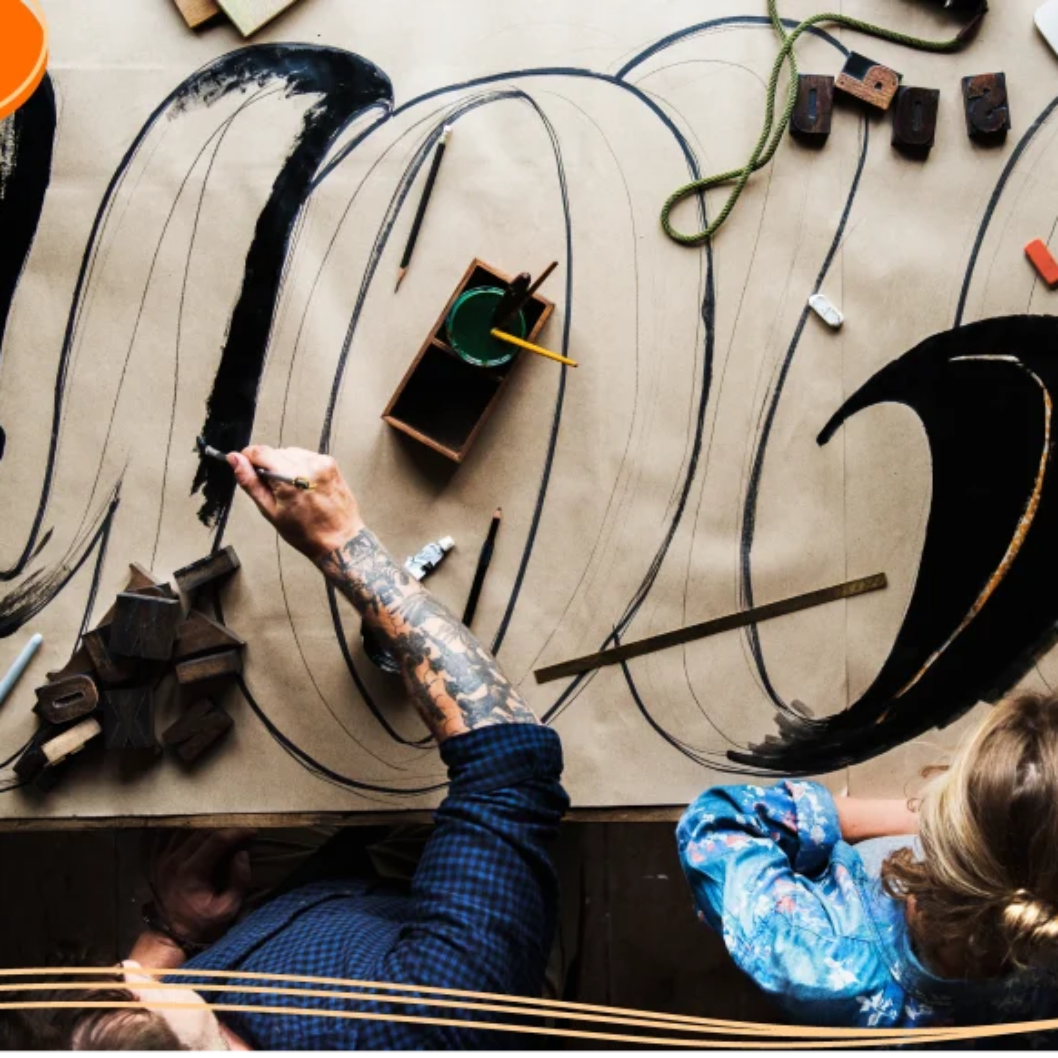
**Width of the wooden tray at 455,382 greater than 19 centimeters?**
No.

**what length is the pencil at 422,204
[centimeters]**
About 15.3 centimeters.

**Check the length of the wooden tray at 455,382. [centimeters]**
About 16.8 centimeters.

**What's the end-to-end length of the wooden ruler at 706,629 in centimeters?**
About 32.4 centimeters.

**i need the depth for the pencil at 422,204
[centimeters]**
About 117.0 centimeters.

